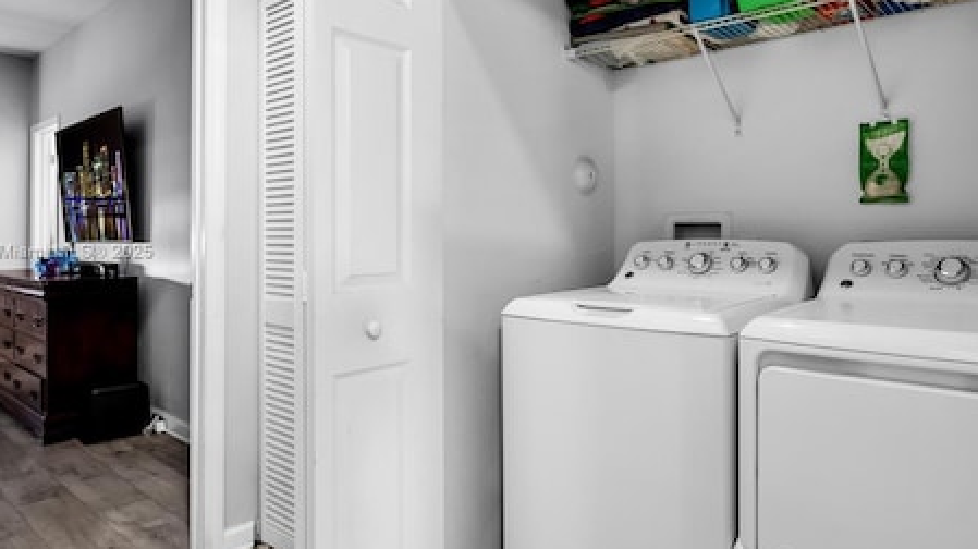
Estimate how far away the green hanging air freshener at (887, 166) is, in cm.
193.6
